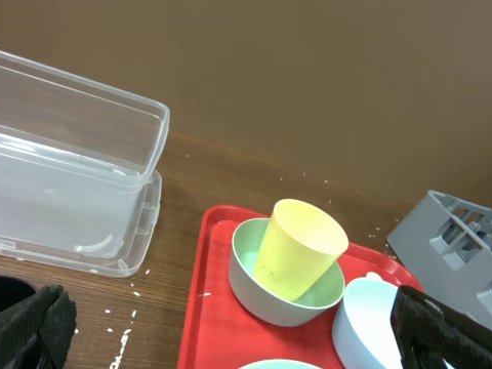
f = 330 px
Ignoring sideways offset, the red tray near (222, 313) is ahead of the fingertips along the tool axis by 0.150 m.
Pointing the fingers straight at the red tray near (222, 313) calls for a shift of 0.008 m left and 0.166 m down.
